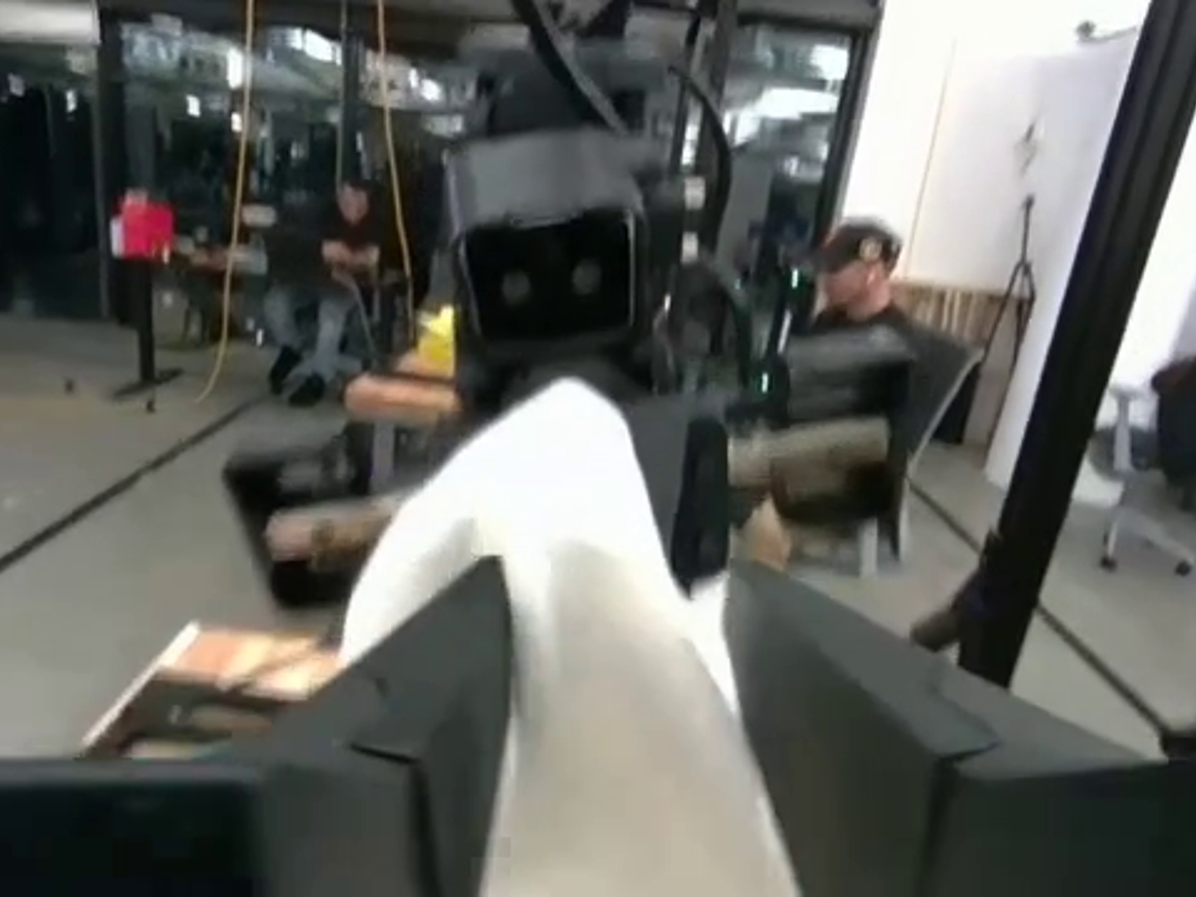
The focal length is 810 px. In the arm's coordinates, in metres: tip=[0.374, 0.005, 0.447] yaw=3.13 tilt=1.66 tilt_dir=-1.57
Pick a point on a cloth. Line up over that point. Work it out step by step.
Cloth: pixel (564, 621)
Where the gripper would land: (612, 723)
Error right in the image: about -0.008 m
Error up in the image: about 0.002 m
Image right, in the arm's axes = (cos(yaw), sin(yaw)) = (cos(3.13), sin(3.13)) = (-1.000, 0.012)
Image up, in the arm's axes = (-sin(yaw), cos(yaw)) = (-0.012, -1.000)
Move = error right * image right + error up * image up = -0.008 * (-1.000, 0.012) + 0.002 * (-0.012, -1.000) = (0.008, -0.002) m
New position = tip + move = (0.374, 0.005) + (0.008, -0.002) = (0.382, 0.003) m
Distance to move = sqrt(0.008^2 + (-0.002)^2) = 0.008 m
Lined up before the move (within 0.02 m)? 0.008 < 0.02, so yes
